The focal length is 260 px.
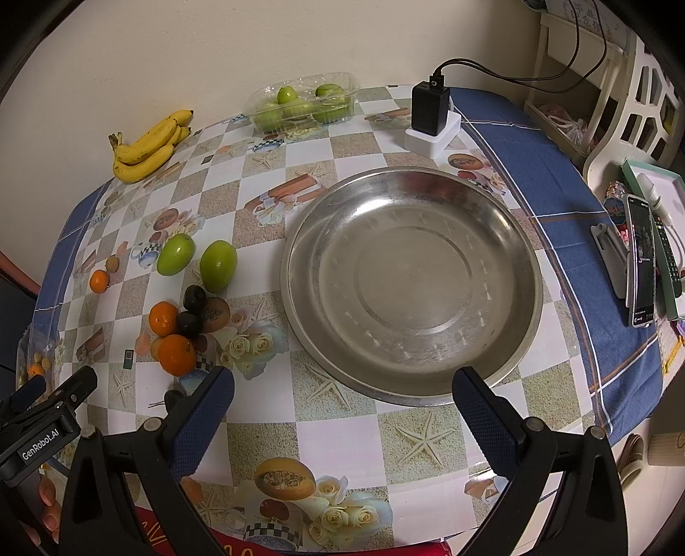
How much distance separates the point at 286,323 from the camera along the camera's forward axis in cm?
23.7

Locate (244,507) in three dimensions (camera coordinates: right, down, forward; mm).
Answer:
(-86, 189, 164)

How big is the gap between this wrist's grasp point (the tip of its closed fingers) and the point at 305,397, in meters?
0.097

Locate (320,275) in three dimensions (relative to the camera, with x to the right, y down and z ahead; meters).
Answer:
(-0.020, -0.018, 0.246)

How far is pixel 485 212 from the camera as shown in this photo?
0.778 feet

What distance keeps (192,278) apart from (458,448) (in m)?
0.323

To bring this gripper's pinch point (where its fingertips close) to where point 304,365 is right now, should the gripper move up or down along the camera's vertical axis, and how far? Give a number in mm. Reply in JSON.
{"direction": "down", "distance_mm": 24}

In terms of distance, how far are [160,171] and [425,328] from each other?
55.9 cm

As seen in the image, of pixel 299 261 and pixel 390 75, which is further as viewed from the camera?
pixel 390 75

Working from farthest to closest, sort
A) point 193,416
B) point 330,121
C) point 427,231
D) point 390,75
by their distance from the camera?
point 390,75
point 330,121
point 427,231
point 193,416

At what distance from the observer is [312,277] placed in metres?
0.241

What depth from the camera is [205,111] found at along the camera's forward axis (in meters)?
0.416

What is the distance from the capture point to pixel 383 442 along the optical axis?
0.182 meters

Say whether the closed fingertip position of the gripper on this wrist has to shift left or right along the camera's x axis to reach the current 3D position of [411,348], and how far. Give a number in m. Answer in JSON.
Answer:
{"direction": "right", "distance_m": 0.058}

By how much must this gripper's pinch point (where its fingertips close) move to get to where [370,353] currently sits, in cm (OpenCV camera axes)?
(2.3, 1.3, 8.7)

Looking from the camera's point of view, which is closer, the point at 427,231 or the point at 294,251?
the point at 294,251

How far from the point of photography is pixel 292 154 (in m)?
0.340

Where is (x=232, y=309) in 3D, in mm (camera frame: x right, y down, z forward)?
(-111, 15, 250)

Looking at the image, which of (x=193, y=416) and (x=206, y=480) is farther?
(x=206, y=480)

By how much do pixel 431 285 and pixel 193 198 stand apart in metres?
0.351

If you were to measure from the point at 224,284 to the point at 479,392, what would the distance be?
0.242 meters

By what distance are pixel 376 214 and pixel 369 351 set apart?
5.77 inches

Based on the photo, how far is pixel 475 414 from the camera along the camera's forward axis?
81 mm

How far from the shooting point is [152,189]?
14.63 inches

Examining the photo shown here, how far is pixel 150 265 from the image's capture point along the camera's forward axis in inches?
11.62

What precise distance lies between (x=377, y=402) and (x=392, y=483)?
0.231 ft

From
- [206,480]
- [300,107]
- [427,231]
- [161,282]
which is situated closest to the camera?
[206,480]
